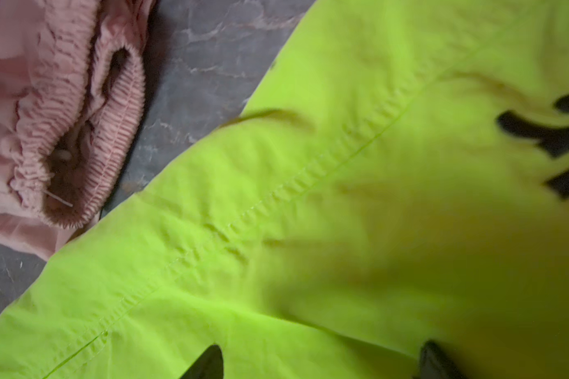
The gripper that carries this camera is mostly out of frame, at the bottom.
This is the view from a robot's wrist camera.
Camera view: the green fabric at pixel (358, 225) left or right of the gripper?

right

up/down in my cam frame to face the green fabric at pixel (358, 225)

up

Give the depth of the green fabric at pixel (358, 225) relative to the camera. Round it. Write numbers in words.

eleven centimetres

